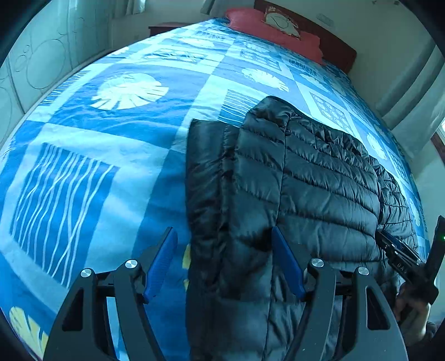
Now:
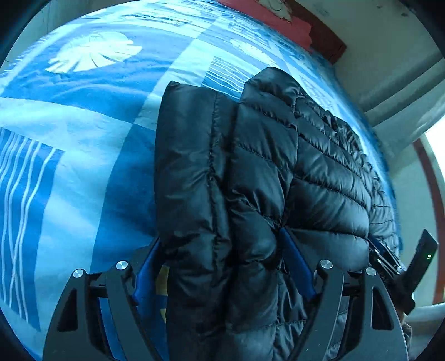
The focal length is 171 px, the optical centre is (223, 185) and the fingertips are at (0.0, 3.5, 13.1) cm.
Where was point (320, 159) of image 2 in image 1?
[306, 165]
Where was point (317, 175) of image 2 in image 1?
[303, 175]
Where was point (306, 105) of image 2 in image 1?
[299, 124]
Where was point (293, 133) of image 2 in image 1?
[281, 146]
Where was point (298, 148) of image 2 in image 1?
[285, 156]
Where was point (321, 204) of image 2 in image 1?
[309, 196]
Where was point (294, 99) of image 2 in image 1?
[285, 121]
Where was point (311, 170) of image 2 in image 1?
[298, 171]
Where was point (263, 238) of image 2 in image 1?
[256, 223]
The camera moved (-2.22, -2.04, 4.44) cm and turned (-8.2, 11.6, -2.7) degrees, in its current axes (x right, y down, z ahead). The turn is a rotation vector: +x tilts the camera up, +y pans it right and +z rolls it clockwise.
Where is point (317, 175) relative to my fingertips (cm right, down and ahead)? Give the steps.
Same point in image 1: (303, 175)
Lens distortion: significant, but it mostly cancels in the depth
Corrected for the turn = (303, 175) rotated by (8.2, -11.6, 2.7) degrees = (266, 154)
Disparity in x = 266 - 317 = -51 px
Pixels from centre = 266 - 223 = 43 px
Depth = (focal length × move right - pixels from centre × move ahead) / disparity = (171 × (-2.22) - 43 × 4.44) / (-51) = (-379.62 - 190.92) / (-51) = -570.54 / (-51) = 11.2 cm
Right of the camera ≈ 6.9 cm
Down from the camera ≈ -0.8 cm
From the fingertips = (right, down, depth) - fingertips = (6.9, -0.8, 11.2) - (0.0, 3.5, 13.1) = (6.9, -4.3, -1.9) cm
Between the fingers? no
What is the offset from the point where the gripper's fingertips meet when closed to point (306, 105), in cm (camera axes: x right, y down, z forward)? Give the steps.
Same point in image 1: (299, 124)
Lens distortion: significant, but it mostly cancels in the depth
Corrected for the turn = (299, 124) rotated by (8.2, -11.6, 2.7) degrees = (267, 103)
Disparity in x = 267 - 306 = -39 px
Pixels from centre = 267 - 223 = 44 px
Depth = (focal length × move right - pixels from centre × move ahead) / disparity = (171 × (-2.22) - 44 × 4.44) / (-39) = (-379.62 - 195.36) / (-39) = -574.98 / (-39) = 14.7 cm
Right of the camera ≈ 8.5 cm
Down from the camera ≈ -8.3 cm
From the fingertips = (right, down, depth) - fingertips = (8.5, -8.3, 14.7) - (0.0, 3.5, 13.1) = (8.5, -11.8, 1.6) cm
Between the fingers? no
